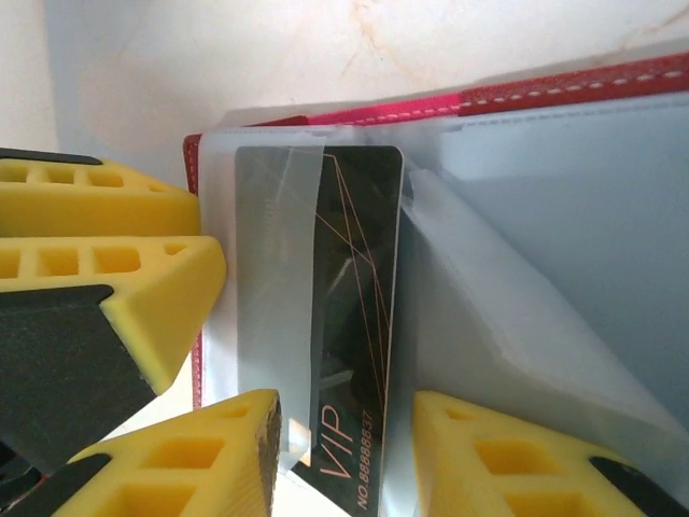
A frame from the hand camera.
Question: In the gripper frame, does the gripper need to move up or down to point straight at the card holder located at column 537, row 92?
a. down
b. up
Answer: b

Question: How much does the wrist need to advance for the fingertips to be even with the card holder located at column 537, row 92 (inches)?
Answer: 0.4 inches

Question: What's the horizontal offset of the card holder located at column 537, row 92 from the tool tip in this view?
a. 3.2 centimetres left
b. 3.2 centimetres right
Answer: b

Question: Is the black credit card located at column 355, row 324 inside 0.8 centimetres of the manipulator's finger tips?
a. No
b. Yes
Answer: a

